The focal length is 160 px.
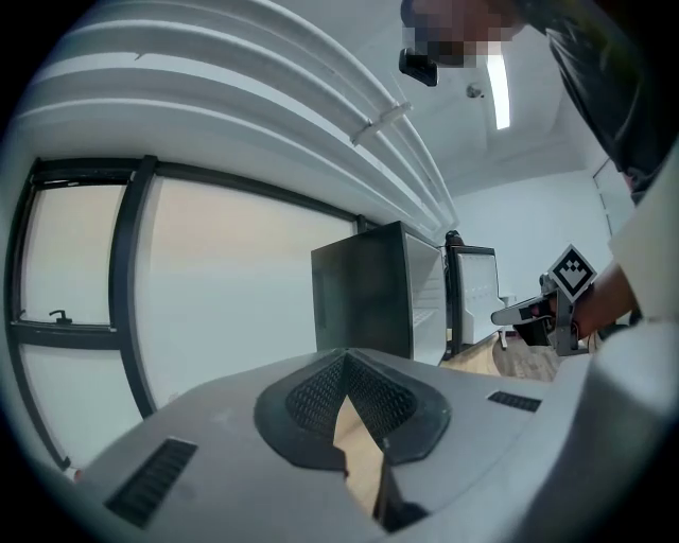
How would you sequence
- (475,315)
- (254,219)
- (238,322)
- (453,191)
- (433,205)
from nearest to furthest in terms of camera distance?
(475,315) → (238,322) → (254,219) → (433,205) → (453,191)

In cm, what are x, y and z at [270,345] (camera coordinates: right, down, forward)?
(-42.9, 44.5, 85.6)

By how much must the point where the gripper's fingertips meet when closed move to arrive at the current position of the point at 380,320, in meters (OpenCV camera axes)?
(0.081, 0.065, 0.250)

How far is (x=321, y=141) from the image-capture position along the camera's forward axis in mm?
864

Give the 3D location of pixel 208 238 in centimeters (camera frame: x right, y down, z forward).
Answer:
(-70.9, -17.1, 69.9)

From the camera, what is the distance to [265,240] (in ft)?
3.05

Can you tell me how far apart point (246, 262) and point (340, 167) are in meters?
0.91

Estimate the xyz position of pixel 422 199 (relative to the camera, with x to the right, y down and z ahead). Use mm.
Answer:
(924, -813, 1651)

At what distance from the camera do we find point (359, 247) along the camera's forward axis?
408 millimetres

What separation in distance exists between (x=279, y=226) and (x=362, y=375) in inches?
42.22

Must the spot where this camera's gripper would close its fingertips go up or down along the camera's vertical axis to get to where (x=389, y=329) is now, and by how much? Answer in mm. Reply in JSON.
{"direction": "down", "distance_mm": 80}

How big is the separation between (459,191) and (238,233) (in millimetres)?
3366

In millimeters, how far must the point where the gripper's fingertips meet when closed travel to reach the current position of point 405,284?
246

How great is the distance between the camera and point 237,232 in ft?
2.66

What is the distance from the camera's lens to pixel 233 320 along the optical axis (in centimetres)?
74.1

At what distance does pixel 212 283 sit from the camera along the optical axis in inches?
27.35

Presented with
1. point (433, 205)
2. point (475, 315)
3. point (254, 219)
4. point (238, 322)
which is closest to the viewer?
point (475, 315)

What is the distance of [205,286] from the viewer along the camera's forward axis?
666 mm

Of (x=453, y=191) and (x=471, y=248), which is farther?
(x=453, y=191)

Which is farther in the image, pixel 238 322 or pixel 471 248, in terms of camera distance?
pixel 238 322

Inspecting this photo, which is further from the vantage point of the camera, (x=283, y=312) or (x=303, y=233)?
(x=303, y=233)

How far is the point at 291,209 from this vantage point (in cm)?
107.9

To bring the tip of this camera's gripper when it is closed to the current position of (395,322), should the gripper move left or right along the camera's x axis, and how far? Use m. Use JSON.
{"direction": "right", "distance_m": 0.108}

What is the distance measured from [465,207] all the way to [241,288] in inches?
131.65

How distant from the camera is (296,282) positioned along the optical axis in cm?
104.3

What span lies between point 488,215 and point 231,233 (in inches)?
132.37

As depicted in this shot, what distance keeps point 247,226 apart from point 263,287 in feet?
1.25
